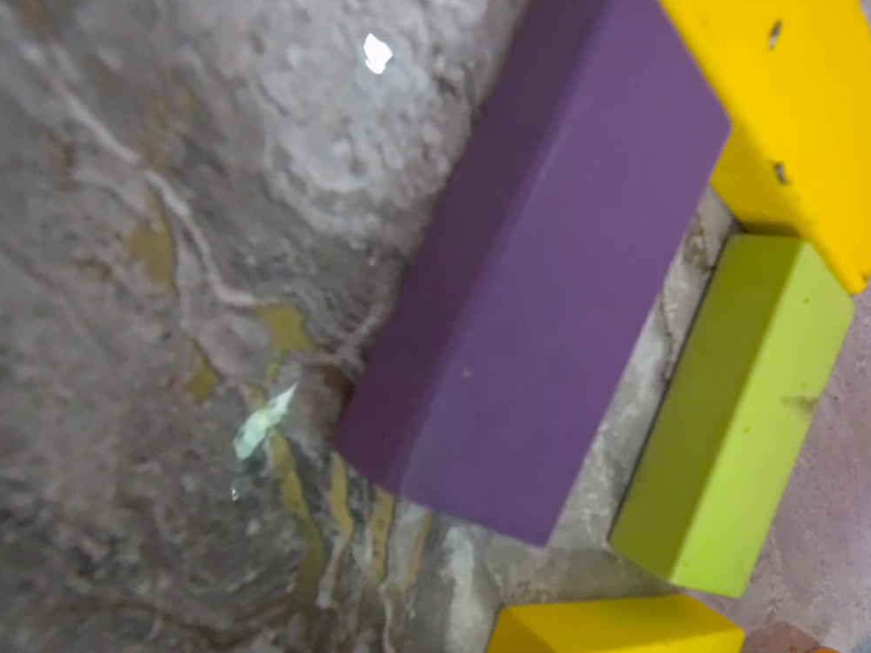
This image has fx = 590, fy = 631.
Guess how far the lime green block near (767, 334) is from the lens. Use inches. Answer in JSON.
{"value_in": 4.0}
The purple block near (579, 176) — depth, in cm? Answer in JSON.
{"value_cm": 6.6}
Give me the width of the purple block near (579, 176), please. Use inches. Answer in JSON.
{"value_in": 1.2}
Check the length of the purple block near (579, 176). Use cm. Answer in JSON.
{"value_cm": 5.9}
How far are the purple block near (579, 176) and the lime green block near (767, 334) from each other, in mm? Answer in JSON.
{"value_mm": 55}
